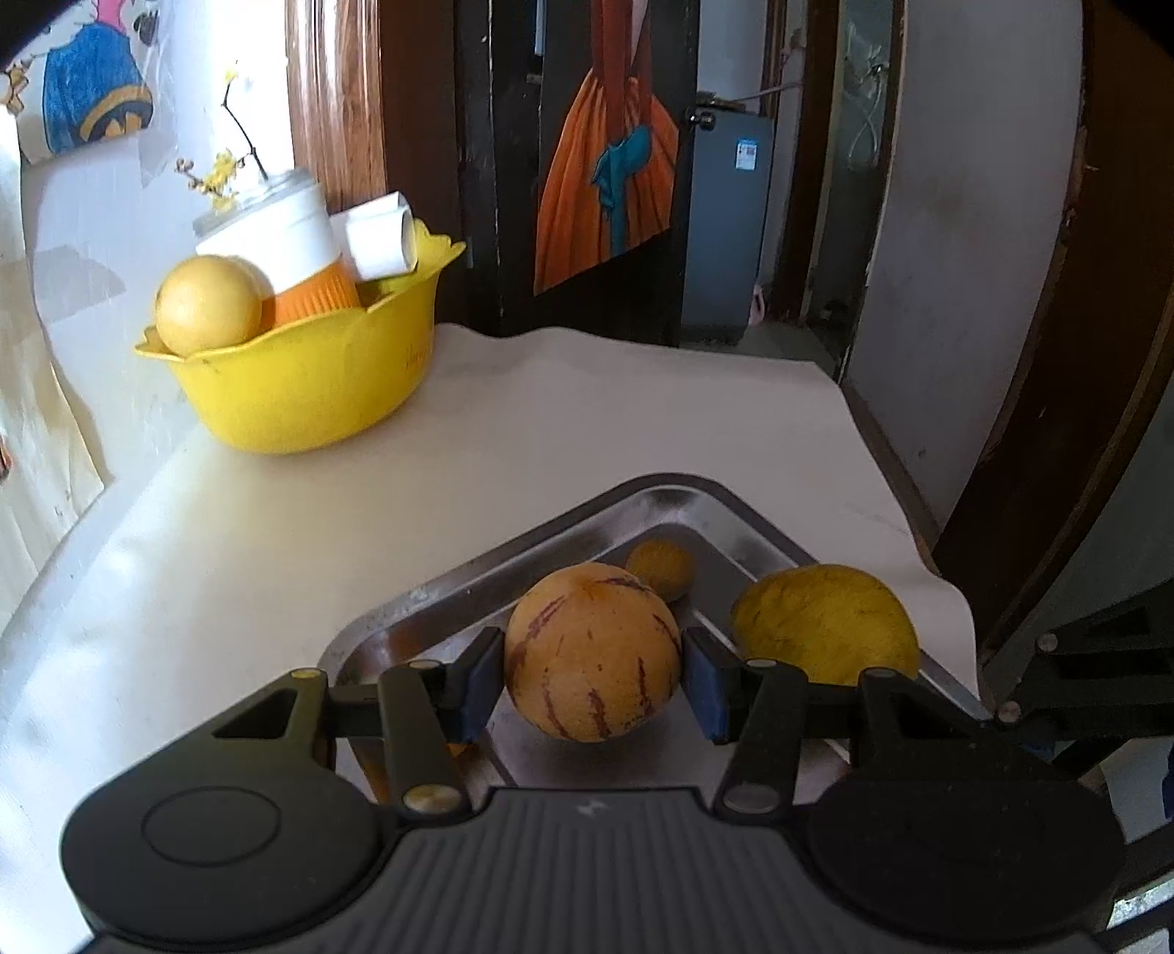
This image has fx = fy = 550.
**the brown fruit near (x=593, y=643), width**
Roughly 4.4 cm.

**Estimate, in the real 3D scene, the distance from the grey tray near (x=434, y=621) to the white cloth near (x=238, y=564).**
Roughly 12.0 cm.

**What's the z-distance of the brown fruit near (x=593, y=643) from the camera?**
Roughly 12.7 cm.

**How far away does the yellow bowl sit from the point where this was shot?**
Roughly 25.6 cm.

